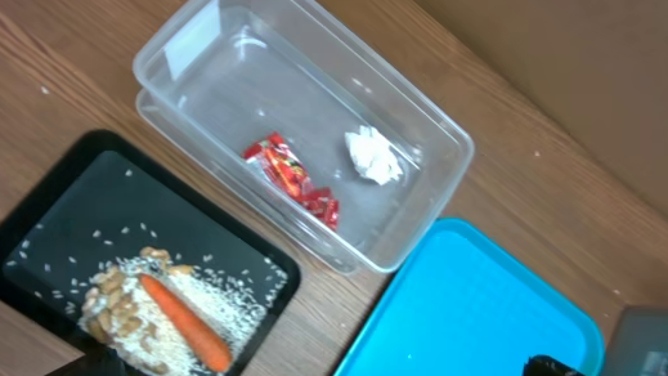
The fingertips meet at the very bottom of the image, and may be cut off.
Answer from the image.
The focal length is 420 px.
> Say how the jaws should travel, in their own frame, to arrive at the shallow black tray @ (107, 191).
0.23 m to the left, 0.09 m down and 0.34 m forward
